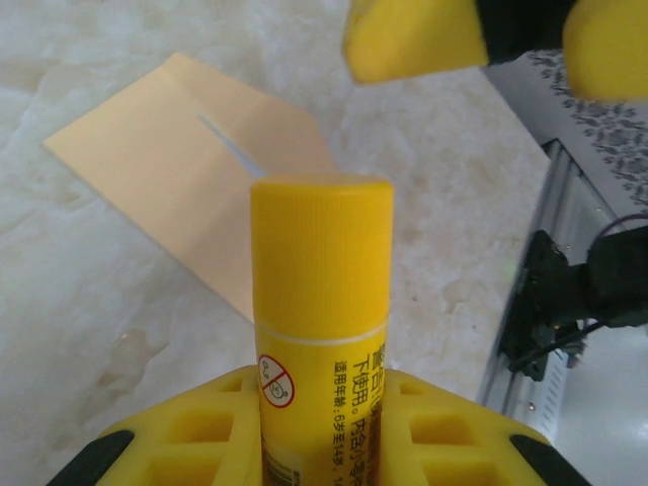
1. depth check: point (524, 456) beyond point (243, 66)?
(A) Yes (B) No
B
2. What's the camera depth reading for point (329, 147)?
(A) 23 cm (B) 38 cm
B
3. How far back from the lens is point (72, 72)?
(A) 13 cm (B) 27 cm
B
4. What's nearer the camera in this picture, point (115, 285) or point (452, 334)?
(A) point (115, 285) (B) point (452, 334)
A
